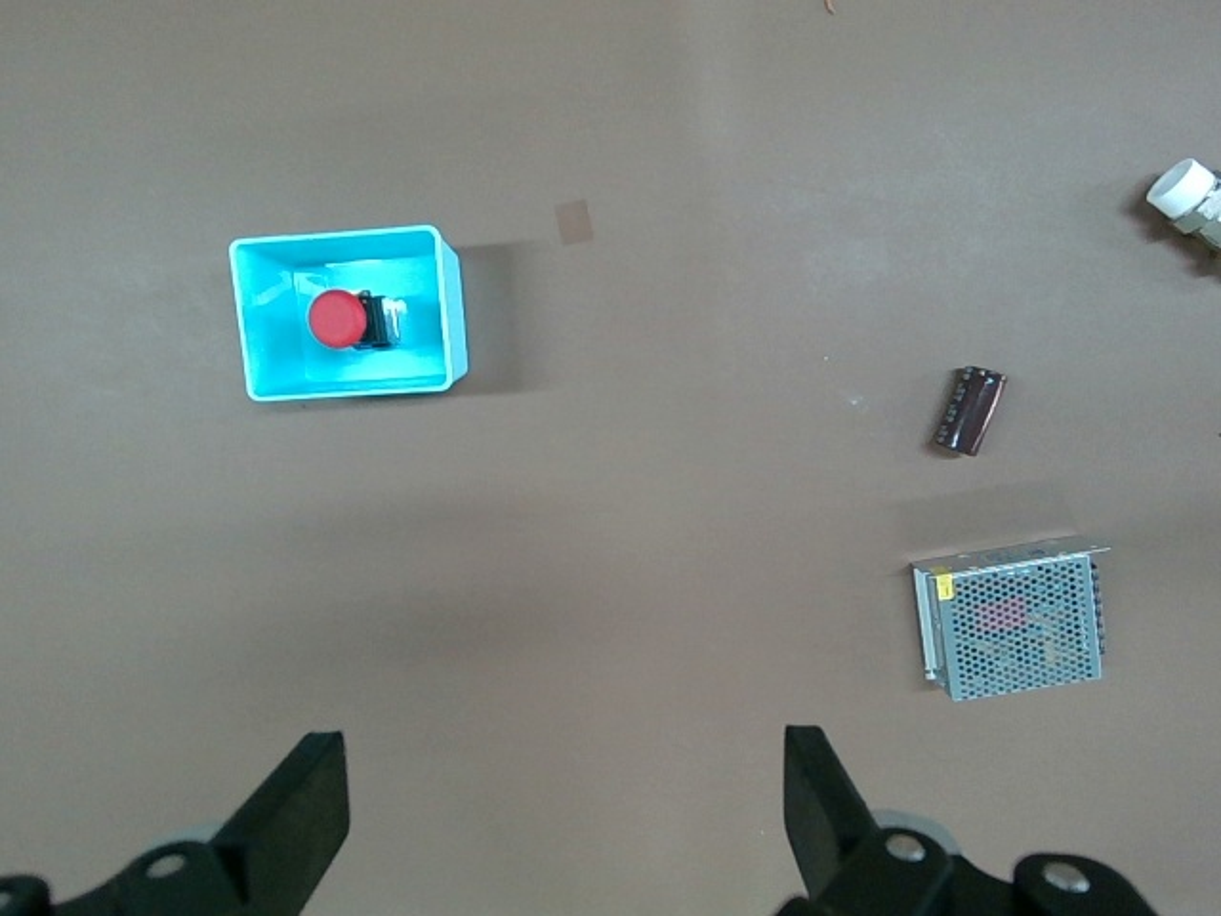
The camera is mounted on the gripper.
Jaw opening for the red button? The estimated width of the red button is 3.8 cm.
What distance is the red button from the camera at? Judging by eye, the red button is 48.6 cm from the camera.
